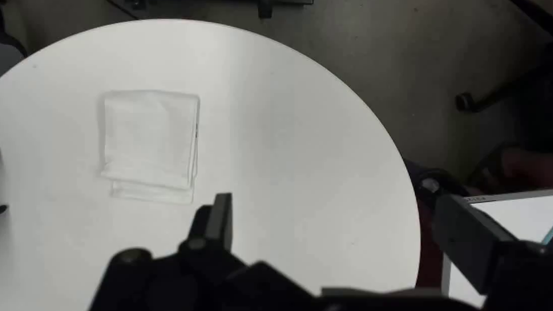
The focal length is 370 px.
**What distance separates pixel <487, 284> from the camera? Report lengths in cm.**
12.9 centimetres

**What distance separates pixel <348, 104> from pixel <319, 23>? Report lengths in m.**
0.901 metres

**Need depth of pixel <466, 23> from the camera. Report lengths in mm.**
1462 millimetres

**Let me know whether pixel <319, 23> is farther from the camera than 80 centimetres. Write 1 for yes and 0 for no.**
1

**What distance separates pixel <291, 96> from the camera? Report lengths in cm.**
61.6 centimetres

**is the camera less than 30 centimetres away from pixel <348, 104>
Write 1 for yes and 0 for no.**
0

